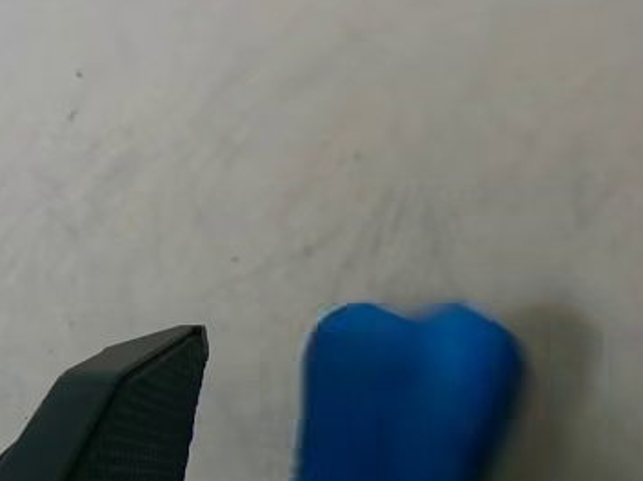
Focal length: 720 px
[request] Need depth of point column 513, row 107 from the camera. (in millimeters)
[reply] 142 mm
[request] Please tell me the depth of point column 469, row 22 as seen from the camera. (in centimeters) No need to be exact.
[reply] 16 cm
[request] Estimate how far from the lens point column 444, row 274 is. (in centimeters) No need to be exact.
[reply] 13 cm
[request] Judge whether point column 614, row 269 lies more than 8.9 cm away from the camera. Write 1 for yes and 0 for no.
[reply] 1
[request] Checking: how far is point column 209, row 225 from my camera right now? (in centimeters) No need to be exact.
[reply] 16 cm
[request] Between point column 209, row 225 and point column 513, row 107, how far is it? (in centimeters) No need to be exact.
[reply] 7 cm
